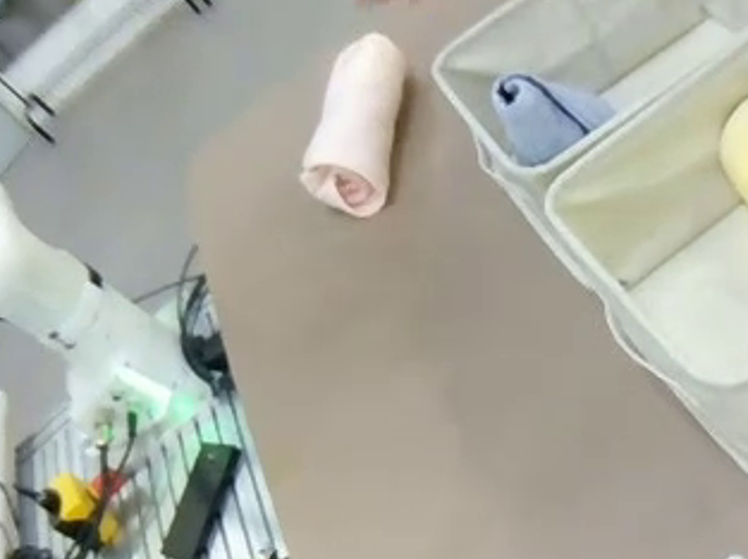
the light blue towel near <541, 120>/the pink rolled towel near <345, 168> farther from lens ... The pink rolled towel.
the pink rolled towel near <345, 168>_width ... 76 mm.
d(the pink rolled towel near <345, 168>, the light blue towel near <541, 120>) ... 309 mm.
